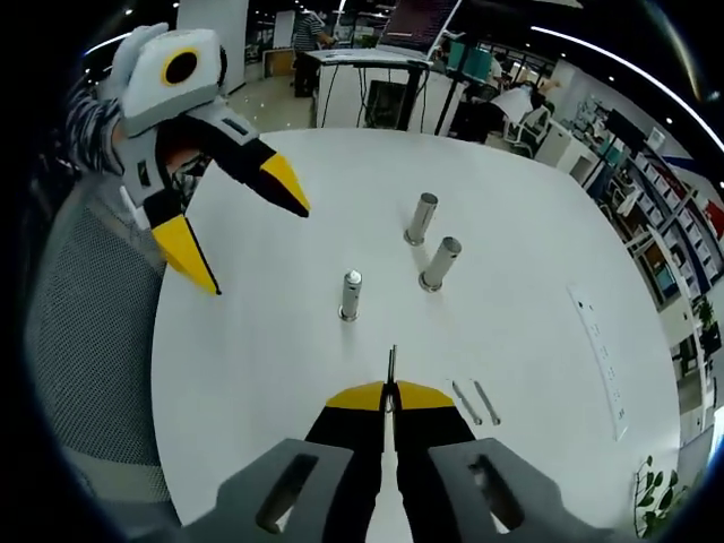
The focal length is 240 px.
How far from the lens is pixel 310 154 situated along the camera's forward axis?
36.5cm

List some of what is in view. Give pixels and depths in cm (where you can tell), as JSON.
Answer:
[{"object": "bench", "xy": [260, 373], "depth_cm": 17.7}, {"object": "cotter pin", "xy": [391, 364]}]

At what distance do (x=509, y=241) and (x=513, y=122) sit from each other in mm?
2282

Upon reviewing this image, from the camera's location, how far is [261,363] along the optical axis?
0.182 meters

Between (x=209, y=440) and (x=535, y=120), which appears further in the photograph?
(x=535, y=120)

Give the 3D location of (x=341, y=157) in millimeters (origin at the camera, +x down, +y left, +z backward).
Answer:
(-202, 61, -370)

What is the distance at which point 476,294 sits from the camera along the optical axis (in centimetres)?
26.1

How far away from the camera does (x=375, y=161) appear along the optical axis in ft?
1.244

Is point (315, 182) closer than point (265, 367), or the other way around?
point (265, 367)

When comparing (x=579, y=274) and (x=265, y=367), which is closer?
(x=265, y=367)

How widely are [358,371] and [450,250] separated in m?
0.133

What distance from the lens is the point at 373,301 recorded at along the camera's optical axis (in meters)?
0.235

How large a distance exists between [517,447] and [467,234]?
10.89 inches

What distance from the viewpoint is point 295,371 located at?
0.185m

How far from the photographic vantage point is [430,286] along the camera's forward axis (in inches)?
9.82

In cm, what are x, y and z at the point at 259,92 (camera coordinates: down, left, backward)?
(-292.9, 186.4, -260.4)

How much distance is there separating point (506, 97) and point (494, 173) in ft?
6.606

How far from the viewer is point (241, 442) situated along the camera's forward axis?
13.9 centimetres
